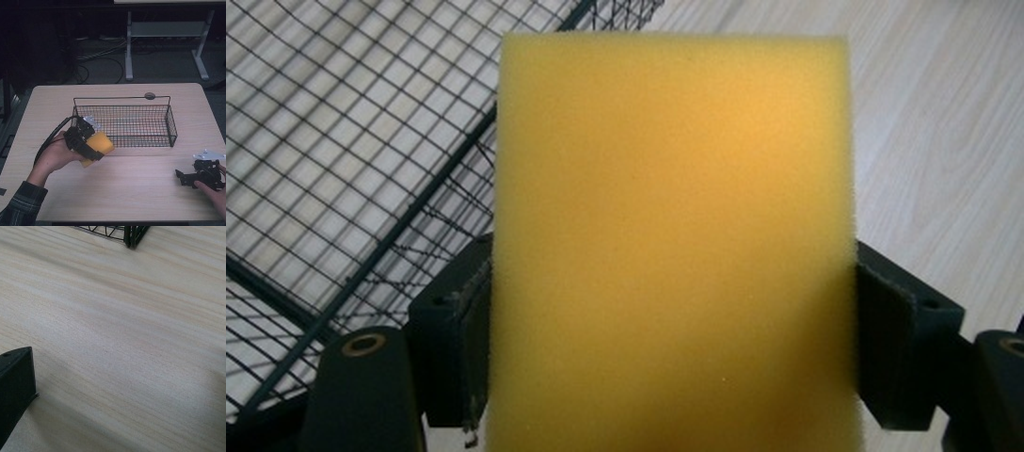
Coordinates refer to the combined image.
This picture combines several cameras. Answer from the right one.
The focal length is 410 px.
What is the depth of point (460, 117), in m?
0.202
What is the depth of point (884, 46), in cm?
22.8
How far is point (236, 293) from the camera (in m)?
0.183
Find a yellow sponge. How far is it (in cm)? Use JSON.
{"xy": [674, 245], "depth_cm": 7.6}
